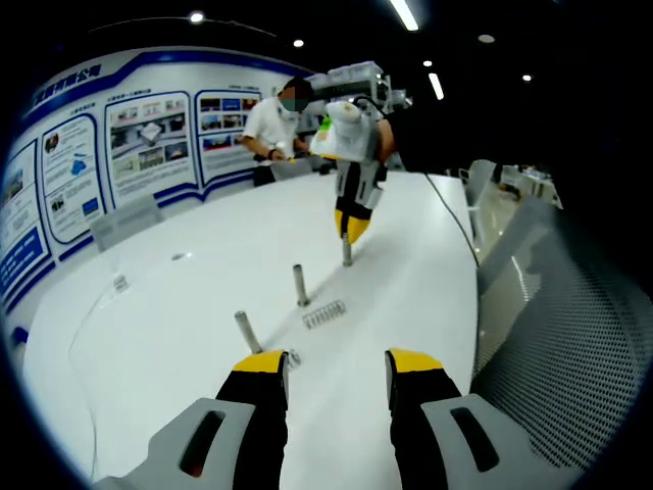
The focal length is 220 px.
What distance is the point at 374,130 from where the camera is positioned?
24.3cm

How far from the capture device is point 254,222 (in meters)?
0.616

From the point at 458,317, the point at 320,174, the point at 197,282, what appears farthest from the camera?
the point at 320,174

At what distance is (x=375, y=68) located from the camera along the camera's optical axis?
1.626 meters

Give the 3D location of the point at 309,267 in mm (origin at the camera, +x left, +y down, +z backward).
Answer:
(38, 29, -367)

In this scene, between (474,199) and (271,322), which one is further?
(474,199)

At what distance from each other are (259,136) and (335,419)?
1588 millimetres

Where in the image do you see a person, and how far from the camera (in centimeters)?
[274,127], 130.5 centimeters

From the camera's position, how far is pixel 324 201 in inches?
30.60

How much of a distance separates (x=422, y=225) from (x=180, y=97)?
241.9cm

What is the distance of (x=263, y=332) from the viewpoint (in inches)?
9.35

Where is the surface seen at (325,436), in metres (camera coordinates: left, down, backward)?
(0.005, 0.150, -0.127)

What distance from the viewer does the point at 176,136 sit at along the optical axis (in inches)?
58.60

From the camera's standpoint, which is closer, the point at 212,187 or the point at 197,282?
the point at 197,282

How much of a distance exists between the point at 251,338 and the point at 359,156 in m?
0.239

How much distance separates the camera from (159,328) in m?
0.227

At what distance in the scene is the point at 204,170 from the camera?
1.908 m

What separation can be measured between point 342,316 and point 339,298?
0.121 ft
